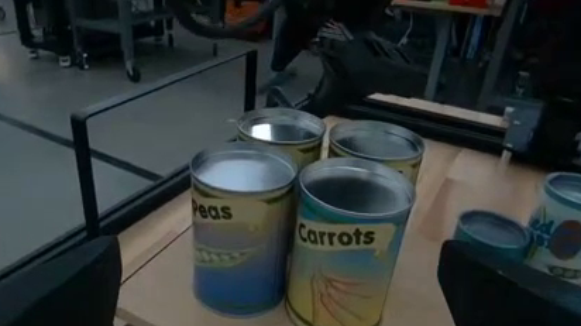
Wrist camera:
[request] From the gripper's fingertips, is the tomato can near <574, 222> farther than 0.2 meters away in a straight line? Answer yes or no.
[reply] yes
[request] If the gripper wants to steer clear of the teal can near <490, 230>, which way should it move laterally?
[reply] left
